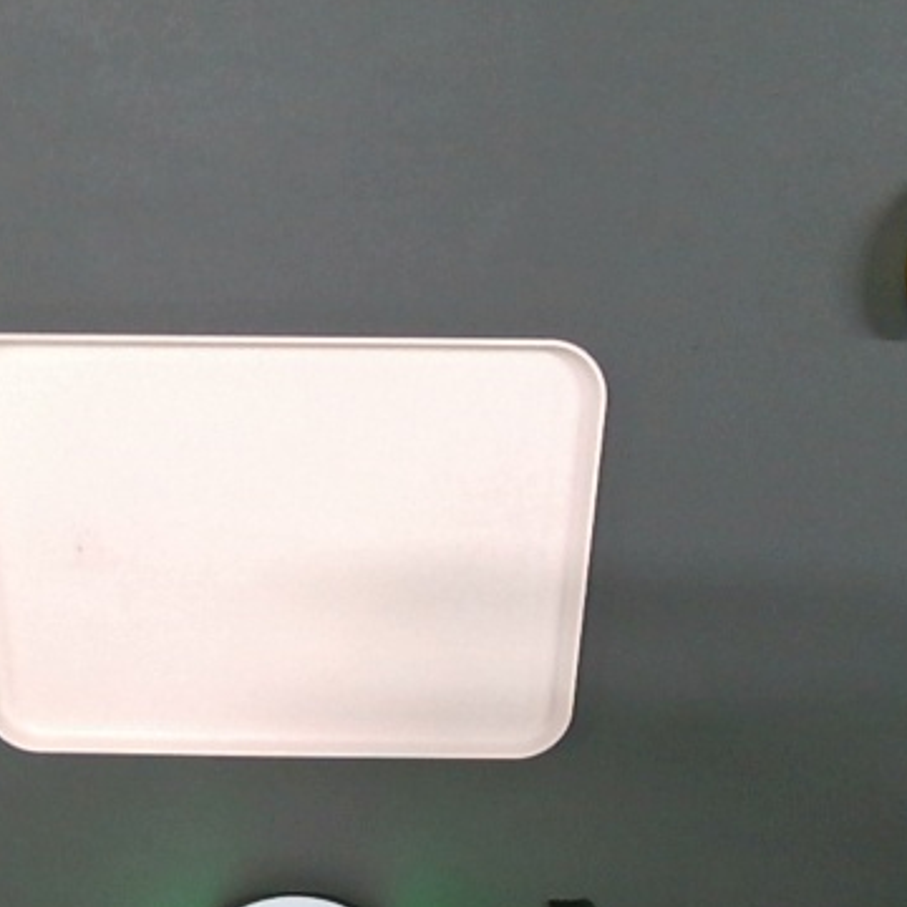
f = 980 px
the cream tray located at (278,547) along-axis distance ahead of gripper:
0.427 m
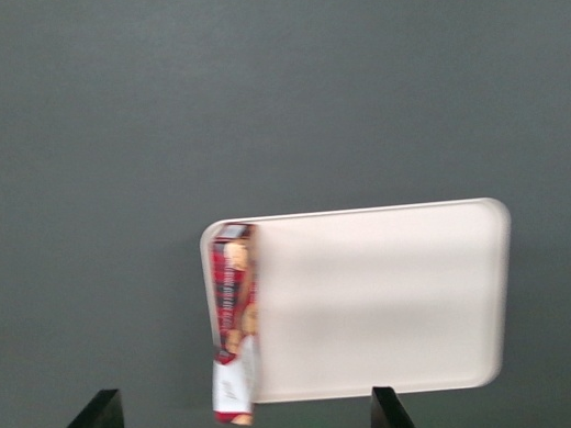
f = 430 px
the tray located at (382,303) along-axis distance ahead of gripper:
0.357 m
